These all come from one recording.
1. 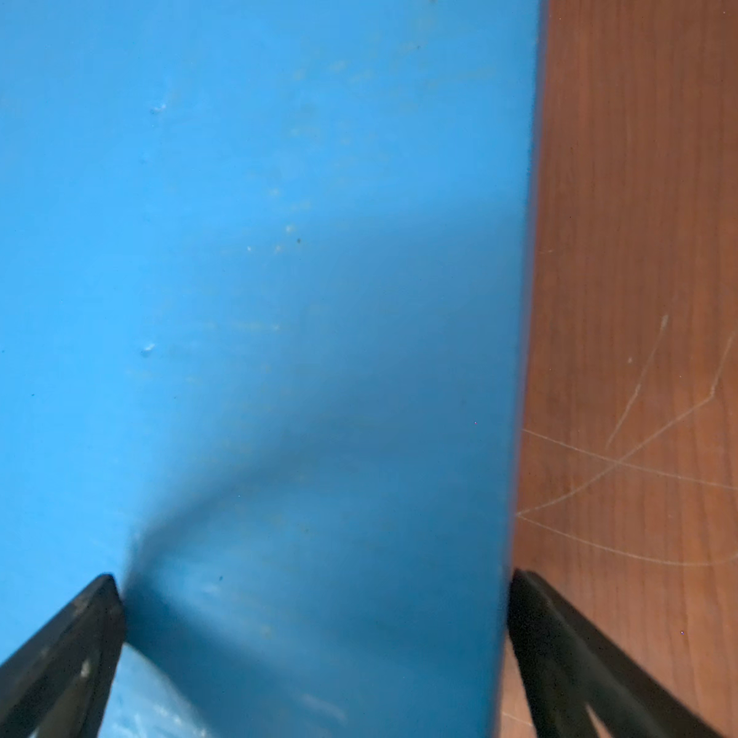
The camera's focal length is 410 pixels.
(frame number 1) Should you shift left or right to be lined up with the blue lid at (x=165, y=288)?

Left.

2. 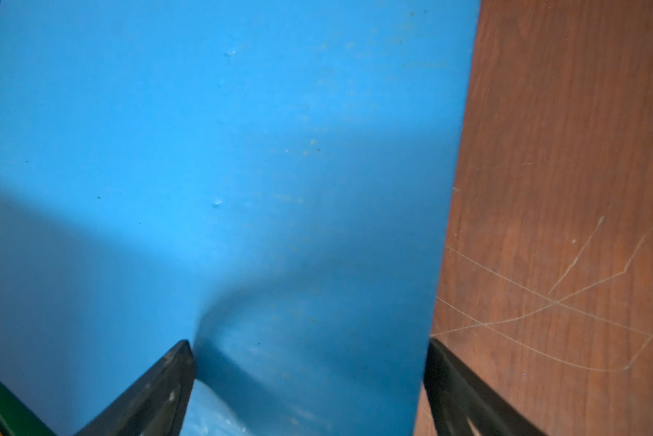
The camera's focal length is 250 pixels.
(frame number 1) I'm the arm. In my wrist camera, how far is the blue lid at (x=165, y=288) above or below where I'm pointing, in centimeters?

5.9 centimetres up.

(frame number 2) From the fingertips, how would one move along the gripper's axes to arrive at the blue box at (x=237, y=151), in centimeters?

2.7 centimetres to the left, 6.9 centimetres up, 2.2 centimetres forward.

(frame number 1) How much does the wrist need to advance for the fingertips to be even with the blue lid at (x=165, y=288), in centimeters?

3.3 centimetres.

